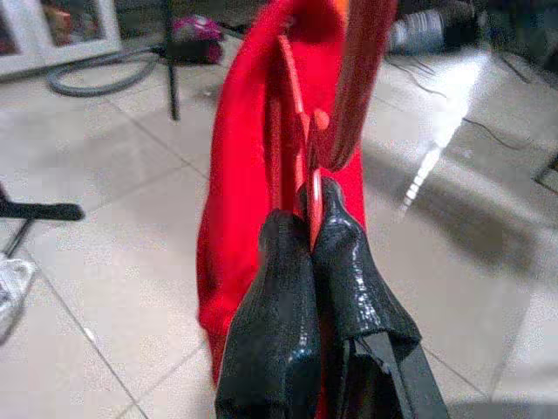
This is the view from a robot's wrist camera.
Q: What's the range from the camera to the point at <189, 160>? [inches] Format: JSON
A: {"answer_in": 49.1}
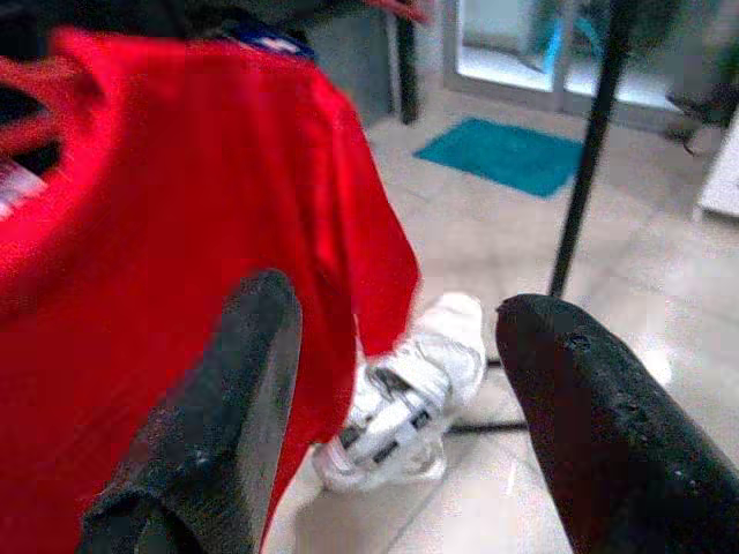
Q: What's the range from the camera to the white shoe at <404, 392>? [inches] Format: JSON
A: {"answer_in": 32.2}
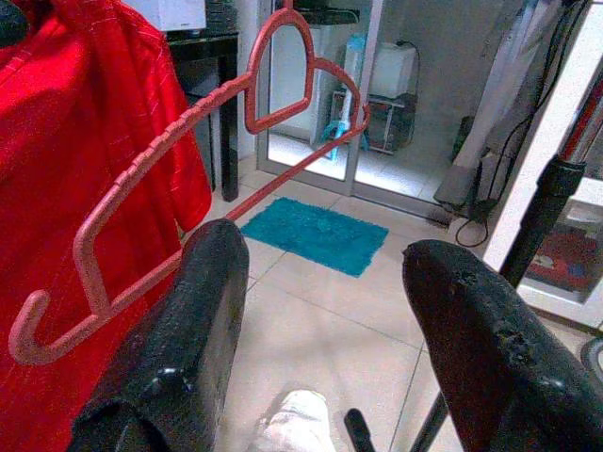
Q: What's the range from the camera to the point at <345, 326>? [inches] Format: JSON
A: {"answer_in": 42.0}
